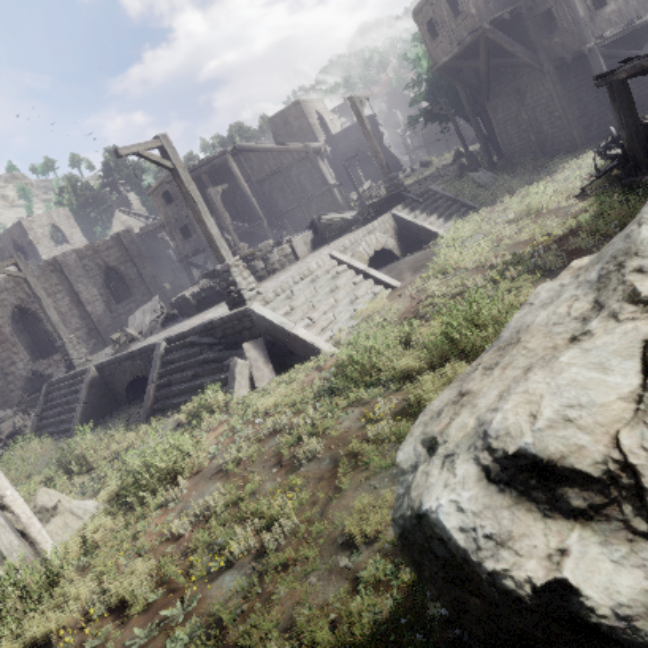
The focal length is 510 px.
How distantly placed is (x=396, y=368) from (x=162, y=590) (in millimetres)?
4261

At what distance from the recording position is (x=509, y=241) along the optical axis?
12454 mm

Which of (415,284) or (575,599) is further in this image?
(415,284)

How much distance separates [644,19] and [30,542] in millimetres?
25526

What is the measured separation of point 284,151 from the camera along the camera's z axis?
36051 mm

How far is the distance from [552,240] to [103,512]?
10.3 m

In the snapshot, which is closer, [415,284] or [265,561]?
[265,561]

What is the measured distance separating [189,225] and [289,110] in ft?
61.9

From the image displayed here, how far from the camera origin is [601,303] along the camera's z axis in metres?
2.74

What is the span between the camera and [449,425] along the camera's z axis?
254 cm

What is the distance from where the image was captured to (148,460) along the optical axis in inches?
347

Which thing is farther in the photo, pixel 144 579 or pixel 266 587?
pixel 144 579

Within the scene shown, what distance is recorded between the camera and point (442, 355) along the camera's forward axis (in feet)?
26.1

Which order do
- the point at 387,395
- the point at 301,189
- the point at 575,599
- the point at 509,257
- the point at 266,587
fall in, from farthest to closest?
1. the point at 301,189
2. the point at 509,257
3. the point at 387,395
4. the point at 266,587
5. the point at 575,599

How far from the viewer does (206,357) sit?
1279 centimetres

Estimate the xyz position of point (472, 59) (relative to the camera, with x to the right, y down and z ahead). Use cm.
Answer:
(722, -1286, 2286)

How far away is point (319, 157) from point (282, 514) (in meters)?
34.9

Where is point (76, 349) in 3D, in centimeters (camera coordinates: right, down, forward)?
(-926, 81, 1979)

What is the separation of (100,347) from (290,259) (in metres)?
23.7

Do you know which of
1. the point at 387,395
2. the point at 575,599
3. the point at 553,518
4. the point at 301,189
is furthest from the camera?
the point at 301,189

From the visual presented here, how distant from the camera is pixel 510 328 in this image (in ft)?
11.0

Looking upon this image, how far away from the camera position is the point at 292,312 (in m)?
12.7

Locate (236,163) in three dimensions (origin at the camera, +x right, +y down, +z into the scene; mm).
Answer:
(-6505, -12130, 37094)
